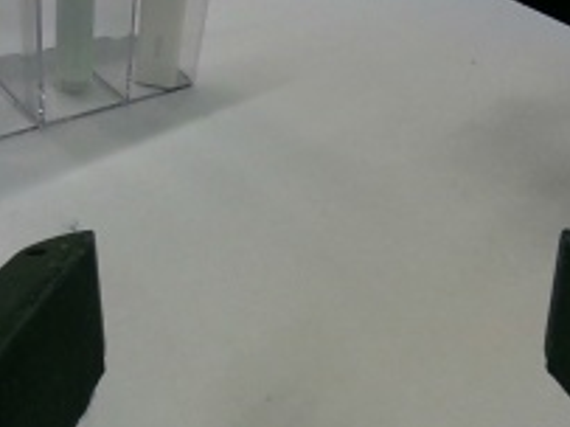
Question: I want to know how far point (124, 419) is from point (495, 37).
1) 246 mm 2) 155 mm 3) 97 mm 4) 391 mm
Answer: 4)

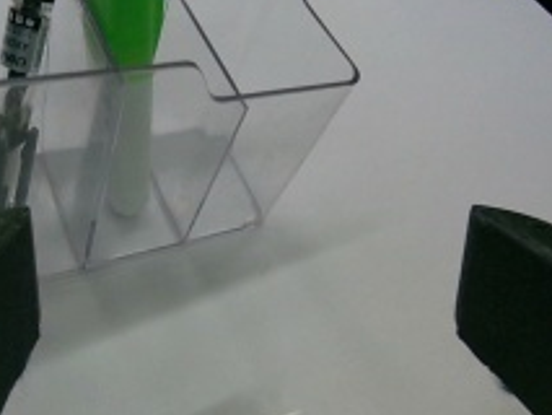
Question: I want to know how far the holder @ (278, 68) is from point (276, 232).
1) 72 mm 2) 112 mm
Answer: 1)

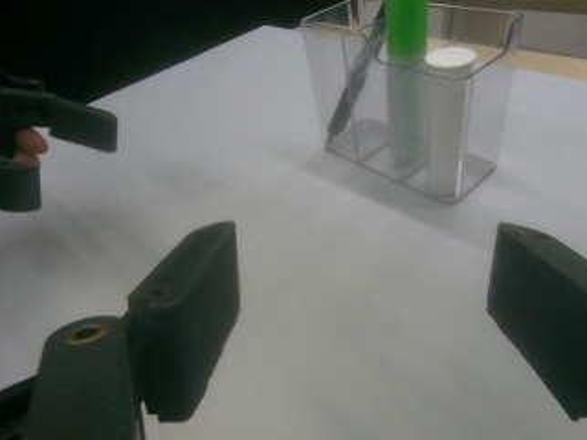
Question: I want to know how far the green marker @ (406, 28) is from point (476, 39).
1) 133 mm 2) 81 mm 3) 49 mm
Answer: 3)

